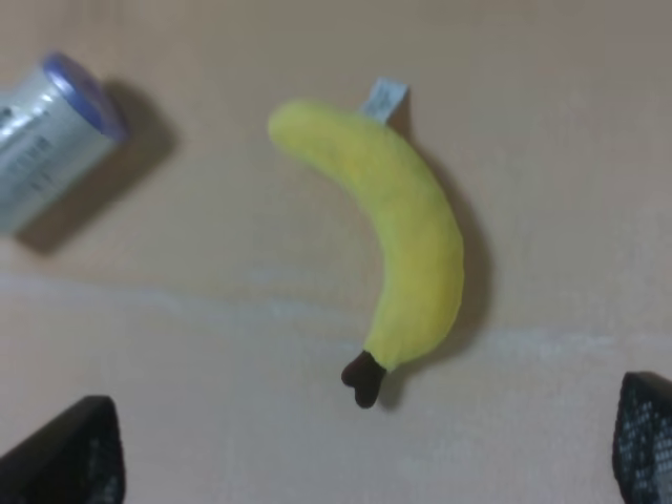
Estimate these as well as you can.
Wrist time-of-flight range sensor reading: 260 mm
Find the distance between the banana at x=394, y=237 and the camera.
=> 0.344 m
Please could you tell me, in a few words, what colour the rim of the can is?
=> Dark blue
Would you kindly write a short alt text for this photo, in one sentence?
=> A plush toy banana lies on a flat surface near a metal can, with dark gripper fingers at the lower corners.
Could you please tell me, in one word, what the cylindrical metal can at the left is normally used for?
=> Drinking
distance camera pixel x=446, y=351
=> 0.378 m
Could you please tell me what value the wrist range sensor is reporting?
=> The wrist range sensor is reporting 260 mm.
